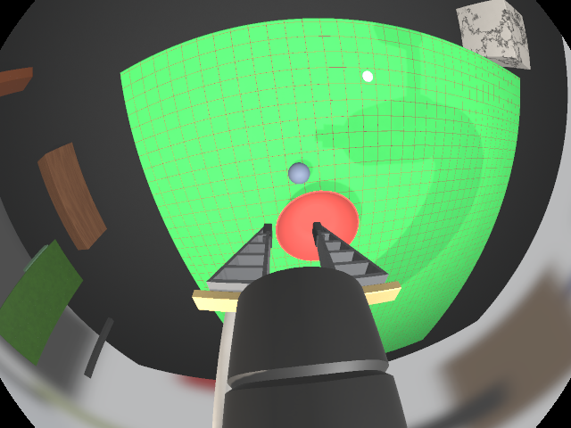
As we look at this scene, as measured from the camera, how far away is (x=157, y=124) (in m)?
0.298

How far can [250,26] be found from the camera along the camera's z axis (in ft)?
0.744

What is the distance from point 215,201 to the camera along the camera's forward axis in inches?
15.21

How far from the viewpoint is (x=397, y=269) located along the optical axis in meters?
0.521

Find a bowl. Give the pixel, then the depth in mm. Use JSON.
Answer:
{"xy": [310, 211], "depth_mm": 403}

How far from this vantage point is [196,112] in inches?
11.71

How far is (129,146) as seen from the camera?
0.924 metres

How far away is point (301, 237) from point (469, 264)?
0.732m

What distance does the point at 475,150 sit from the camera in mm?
338

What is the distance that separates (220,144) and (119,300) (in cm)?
258.6

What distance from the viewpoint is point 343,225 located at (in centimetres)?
40.9

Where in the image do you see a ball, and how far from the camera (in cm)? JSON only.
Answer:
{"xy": [299, 173], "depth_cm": 32.7}

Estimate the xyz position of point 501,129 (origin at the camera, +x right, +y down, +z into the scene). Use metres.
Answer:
(0.599, -0.234, 0.301)

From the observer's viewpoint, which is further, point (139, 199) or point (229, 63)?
point (139, 199)

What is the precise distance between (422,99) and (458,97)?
4.43 inches

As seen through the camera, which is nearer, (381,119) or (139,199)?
(381,119)

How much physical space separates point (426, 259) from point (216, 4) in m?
1.405

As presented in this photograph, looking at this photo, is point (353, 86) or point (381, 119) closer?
point (353, 86)

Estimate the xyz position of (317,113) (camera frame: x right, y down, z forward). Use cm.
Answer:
(5.3, -16.7, 31.1)

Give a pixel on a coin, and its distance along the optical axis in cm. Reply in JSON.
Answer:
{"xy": [367, 76], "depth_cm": 27.4}
